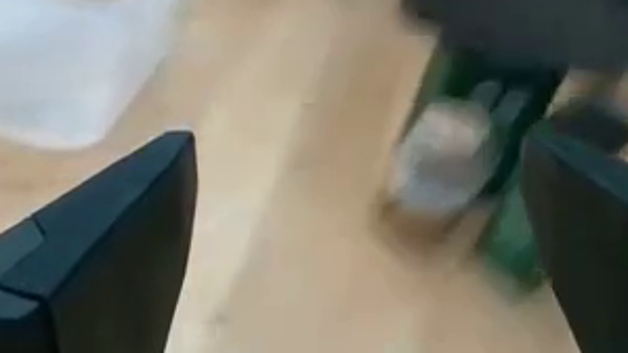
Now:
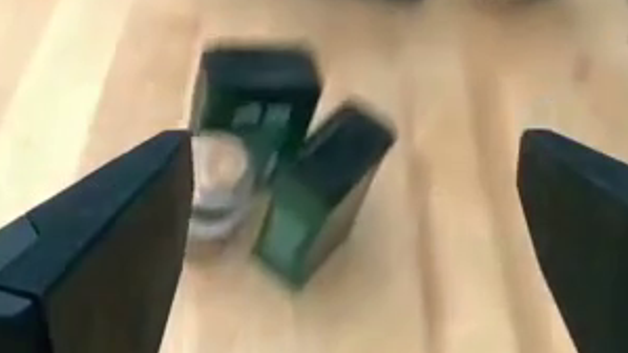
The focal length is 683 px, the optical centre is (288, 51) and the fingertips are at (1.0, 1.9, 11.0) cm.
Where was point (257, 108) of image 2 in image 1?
[497, 87]
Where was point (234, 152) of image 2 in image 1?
[471, 121]
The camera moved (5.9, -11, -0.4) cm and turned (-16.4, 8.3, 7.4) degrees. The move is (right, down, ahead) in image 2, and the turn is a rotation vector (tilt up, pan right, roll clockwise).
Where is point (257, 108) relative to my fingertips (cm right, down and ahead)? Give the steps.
Same point in image 1: (497, 87)
Lens distortion: small
Corrected for the turn = (497, 87) rotated by (16.4, -8.3, -7.4) degrees = (387, -130)
Disparity in y = -130 − 108 = -238 px
Pixels from centre = -130 − 51 = -181 px
Depth = (focal length × move down − pixels from centre × move ahead) / disparity = (683 × (-11) − (-181) × (-0.4)) / (-238) = (-7513 − 72.4) / (-238) = -7585.4 / (-238) = 31.9 cm
Right of the camera = (x − centre x) × depth / focal length = (257 − 288) × 31.9 / 683 = -1.4 cm
Down from the camera = (y − centre y) × depth / focal length = (108 − 51) × 31.9 / 683 = 2.7 cm
Offset = (right, down, depth) − fingertips = (-1.4, 2.7, 31.9) − (1.0, 1.9, 11.0) = (-2.4, 0.8, 20.9) cm
Between the fingers? no
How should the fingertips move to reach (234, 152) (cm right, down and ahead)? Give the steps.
Same point in image 1: (471, 121)
Lens distortion: small
Corrected for the turn = (471, 121) rotated by (16.4, -8.3, -7.4) degrees = (365, -93)
Disparity in y = -93 − 152 = -245 px
Pixels from centre = -93 − 51 = -144 px
Depth = (focal length × move down − pixels from centre × move ahead) / disparity = (683 × (-11) − (-144) × (-0.4)) / (-245) = (-7513 − 57.6) / (-245) = -7570.6 / (-245) = 30.9 cm
Right of the camera = (x − centre x) × depth / focal length = (234 − 288) × 30.9 / 683 = -2.4 cm
Down from the camera = (y − centre y) × depth / focal length = (152 − 51) × 30.9 / 683 = 4.6 cm
Offset = (right, down, depth) − fingertips = (-2.4, 4.6, 30.9) − (1.0, 1.9, 11.0) = (-3.4, 2.7, 19.9) cm
Between the fingers? no
